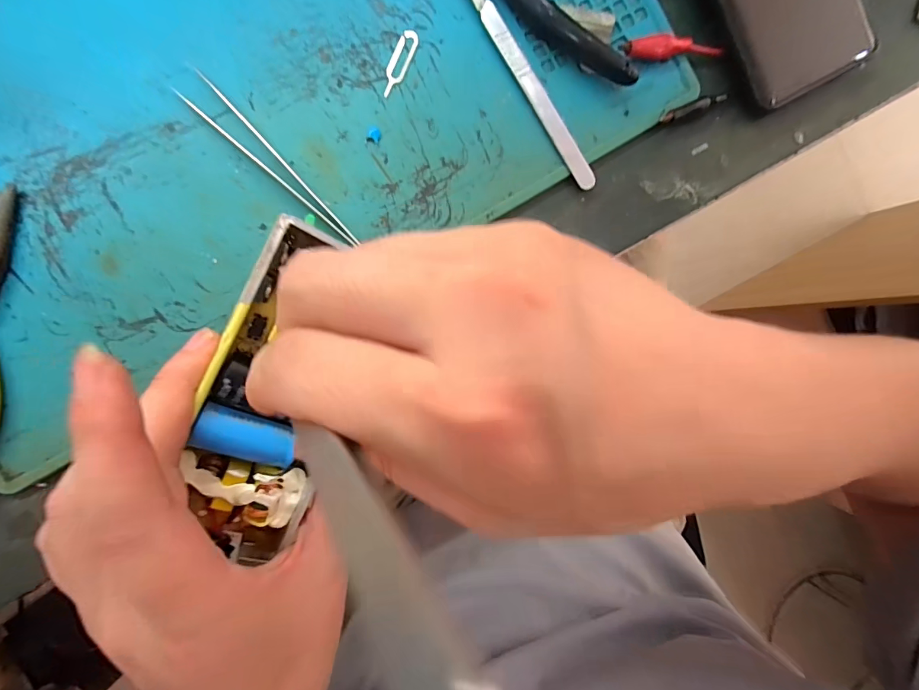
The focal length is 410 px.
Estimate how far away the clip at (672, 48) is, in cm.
20.6
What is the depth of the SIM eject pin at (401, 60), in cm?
19.3
